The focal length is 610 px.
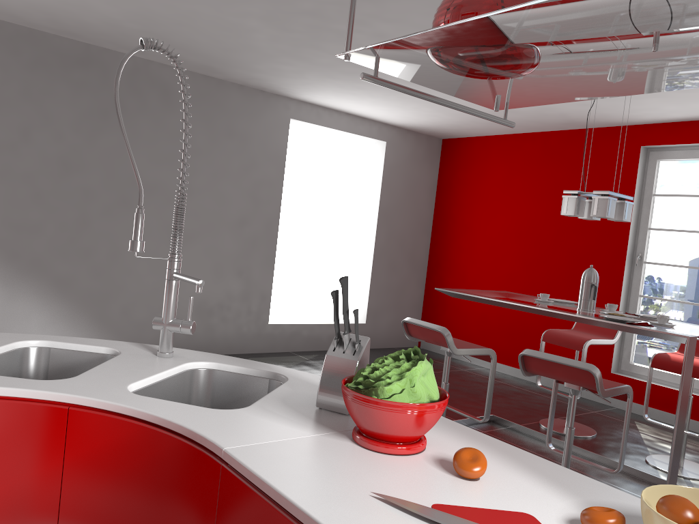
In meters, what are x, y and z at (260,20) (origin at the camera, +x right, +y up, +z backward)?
(-0.57, 1.54, -3.87)

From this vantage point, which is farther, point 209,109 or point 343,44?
point 209,109

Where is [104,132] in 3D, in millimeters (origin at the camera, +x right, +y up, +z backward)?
(-2036, 1079, -5024)

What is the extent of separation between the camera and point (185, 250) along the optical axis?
5568mm

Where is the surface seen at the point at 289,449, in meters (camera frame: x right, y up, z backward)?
(-0.12, -0.37, -1.18)

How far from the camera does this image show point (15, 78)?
459 centimetres

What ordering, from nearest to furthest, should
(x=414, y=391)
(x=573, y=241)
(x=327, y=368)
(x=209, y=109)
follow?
(x=414, y=391), (x=327, y=368), (x=209, y=109), (x=573, y=241)

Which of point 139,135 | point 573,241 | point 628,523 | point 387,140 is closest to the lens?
point 628,523

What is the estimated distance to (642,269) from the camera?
556 cm

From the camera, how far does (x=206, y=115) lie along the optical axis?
556 centimetres

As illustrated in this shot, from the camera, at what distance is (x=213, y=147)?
5.63 m

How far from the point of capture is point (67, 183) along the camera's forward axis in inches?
193

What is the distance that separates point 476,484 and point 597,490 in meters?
0.24

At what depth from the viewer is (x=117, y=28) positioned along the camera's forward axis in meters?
4.38

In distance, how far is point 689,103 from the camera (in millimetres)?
4666

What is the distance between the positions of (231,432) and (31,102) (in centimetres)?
438

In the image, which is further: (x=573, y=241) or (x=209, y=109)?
(x=573, y=241)

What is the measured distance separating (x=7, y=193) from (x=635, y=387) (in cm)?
550

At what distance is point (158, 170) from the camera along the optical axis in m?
5.34

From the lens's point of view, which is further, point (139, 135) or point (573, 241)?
point (573, 241)

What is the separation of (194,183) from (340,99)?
1633mm

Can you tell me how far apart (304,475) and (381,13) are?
10.1 ft

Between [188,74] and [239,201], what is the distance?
1.24m
